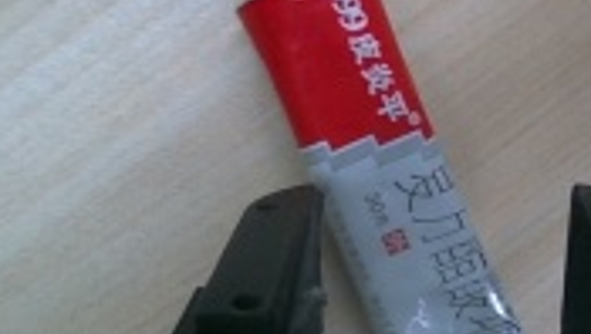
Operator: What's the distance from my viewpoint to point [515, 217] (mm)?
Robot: 132
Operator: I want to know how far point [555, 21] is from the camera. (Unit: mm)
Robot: 131
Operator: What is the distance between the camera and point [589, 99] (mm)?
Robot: 132
